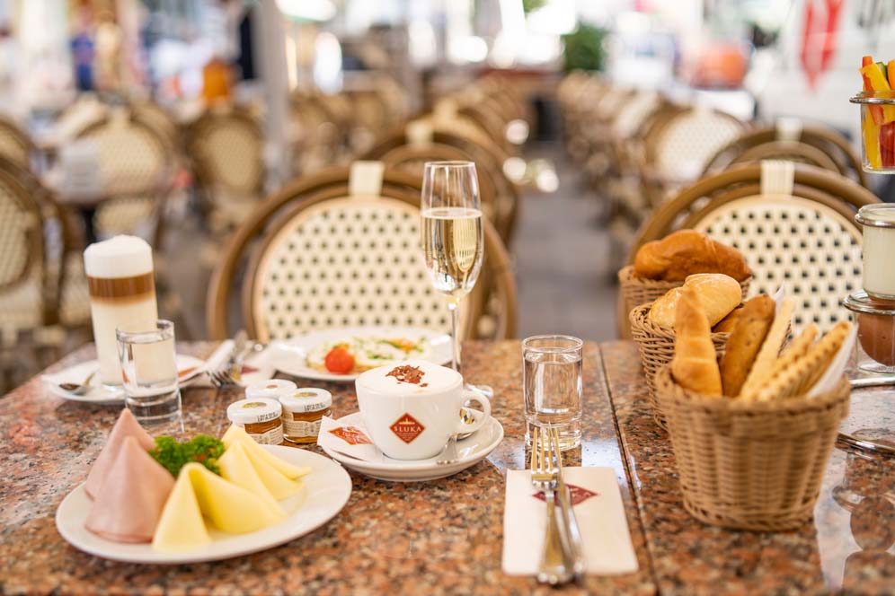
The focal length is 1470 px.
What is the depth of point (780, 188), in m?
1.884
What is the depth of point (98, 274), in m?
1.505
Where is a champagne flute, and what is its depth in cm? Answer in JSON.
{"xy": [453, 235], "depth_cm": 141.8}
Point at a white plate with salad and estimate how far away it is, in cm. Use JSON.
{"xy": [356, 350], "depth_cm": 157.9}
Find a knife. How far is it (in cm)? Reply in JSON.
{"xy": [570, 516], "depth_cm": 112.3}
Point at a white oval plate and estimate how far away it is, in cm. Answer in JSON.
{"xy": [223, 545], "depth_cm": 109.4}
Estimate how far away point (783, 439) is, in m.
1.087
